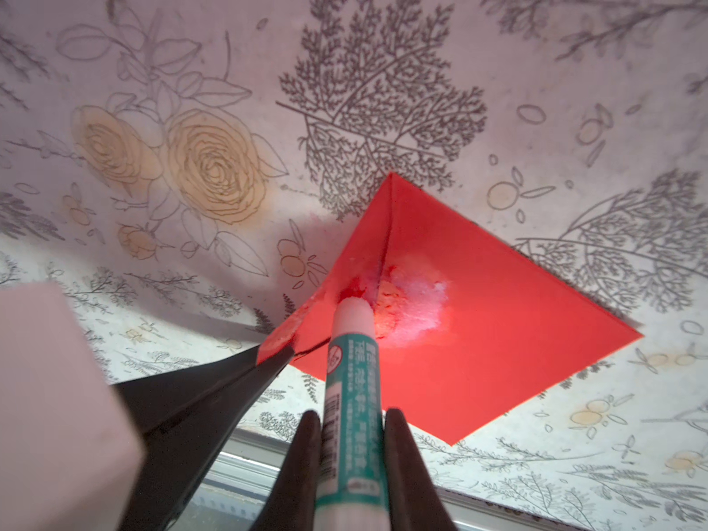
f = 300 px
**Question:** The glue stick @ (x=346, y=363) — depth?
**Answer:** Approx. 86 millimeters.

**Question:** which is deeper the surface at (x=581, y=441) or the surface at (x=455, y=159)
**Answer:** The surface at (x=581, y=441).

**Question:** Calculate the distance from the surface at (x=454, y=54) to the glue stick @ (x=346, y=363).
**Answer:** Approx. 82 millimeters.

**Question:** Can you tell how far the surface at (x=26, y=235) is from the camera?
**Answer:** Approx. 137 millimeters.

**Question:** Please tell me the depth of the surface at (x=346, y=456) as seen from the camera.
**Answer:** Approx. 68 millimeters.

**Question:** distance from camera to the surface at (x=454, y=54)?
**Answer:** Approx. 75 millimeters.

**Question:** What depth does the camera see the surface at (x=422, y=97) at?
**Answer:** Approx. 81 millimeters.

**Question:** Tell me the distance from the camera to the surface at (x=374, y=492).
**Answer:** Approx. 66 millimeters.

